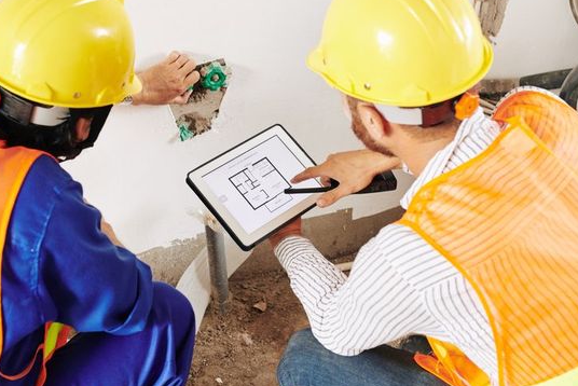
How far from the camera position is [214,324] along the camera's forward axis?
6.58 ft

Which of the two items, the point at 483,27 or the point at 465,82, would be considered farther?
the point at 483,27

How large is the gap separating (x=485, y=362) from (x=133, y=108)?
102 centimetres

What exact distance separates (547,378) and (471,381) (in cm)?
22

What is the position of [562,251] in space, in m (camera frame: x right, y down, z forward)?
(0.42, 0.09, 0.99)

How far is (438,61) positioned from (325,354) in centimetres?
67

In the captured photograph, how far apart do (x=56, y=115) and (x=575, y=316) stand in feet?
3.00

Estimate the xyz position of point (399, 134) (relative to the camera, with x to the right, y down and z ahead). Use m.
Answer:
(0.20, -0.11, 1.16)

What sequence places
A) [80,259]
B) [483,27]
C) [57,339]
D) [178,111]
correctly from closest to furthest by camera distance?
1. [80,259]
2. [57,339]
3. [178,111]
4. [483,27]

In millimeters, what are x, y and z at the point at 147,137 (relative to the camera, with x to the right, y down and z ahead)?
(-383, -150, 1672)

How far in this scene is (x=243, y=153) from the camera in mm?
1548

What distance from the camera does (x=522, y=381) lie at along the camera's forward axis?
3.38 ft

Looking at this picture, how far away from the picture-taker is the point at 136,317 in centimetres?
120

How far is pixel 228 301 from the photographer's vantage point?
2.07m

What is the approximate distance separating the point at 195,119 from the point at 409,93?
78 centimetres

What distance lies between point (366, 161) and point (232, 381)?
82 cm

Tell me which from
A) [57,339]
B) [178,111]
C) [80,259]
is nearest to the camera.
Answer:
[80,259]

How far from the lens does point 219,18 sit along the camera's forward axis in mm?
1548

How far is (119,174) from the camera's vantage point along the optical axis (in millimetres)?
1702

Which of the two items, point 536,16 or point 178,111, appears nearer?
point 178,111

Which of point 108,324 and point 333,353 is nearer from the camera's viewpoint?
point 108,324

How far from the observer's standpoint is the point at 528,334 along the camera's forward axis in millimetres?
995

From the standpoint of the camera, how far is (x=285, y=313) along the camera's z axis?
207 centimetres
